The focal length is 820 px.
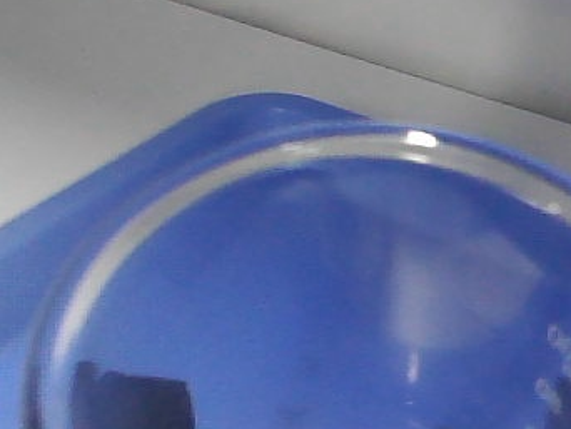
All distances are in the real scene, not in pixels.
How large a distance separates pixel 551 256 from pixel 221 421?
0.180 ft

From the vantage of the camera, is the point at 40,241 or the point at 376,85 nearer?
the point at 40,241

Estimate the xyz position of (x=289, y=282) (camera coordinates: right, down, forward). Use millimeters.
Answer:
(1, 10, 123)

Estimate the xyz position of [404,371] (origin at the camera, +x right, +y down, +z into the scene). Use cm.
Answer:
(1.7, 2.3, 11.8)

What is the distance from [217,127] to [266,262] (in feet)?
0.77

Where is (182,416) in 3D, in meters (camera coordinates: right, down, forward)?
(-0.013, 0.026, 0.106)

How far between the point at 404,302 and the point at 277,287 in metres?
0.02

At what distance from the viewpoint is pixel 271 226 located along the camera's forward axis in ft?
0.36

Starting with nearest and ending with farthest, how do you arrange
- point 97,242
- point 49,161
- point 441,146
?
point 441,146, point 97,242, point 49,161

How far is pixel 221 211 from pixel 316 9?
400 millimetres

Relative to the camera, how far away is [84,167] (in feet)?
1.34

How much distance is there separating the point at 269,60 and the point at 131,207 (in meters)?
0.23

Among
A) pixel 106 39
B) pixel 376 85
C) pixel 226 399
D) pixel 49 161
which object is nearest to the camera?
pixel 226 399

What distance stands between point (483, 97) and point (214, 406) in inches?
14.05

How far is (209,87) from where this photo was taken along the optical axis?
47.4cm

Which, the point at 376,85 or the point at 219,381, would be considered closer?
the point at 219,381

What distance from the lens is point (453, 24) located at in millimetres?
436

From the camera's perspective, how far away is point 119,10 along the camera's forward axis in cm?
56.6

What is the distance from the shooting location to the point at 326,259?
11.6cm

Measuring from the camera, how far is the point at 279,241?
0.372ft

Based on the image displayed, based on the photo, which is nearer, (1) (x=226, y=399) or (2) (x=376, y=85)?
(1) (x=226, y=399)

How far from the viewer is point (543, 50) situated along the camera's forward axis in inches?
16.18

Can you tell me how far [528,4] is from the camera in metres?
0.41
